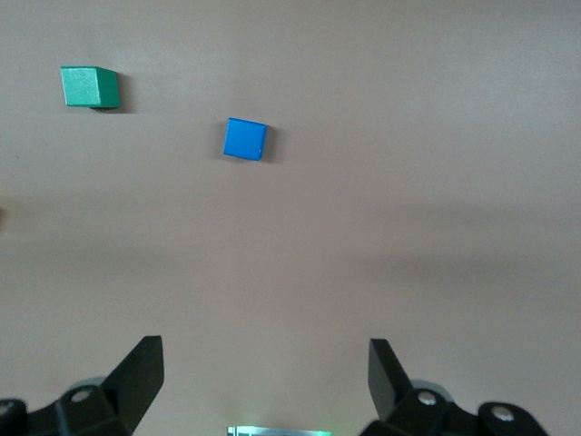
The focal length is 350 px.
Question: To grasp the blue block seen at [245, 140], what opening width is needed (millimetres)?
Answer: 51 mm.

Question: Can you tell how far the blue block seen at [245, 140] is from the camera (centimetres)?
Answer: 46.9 cm.

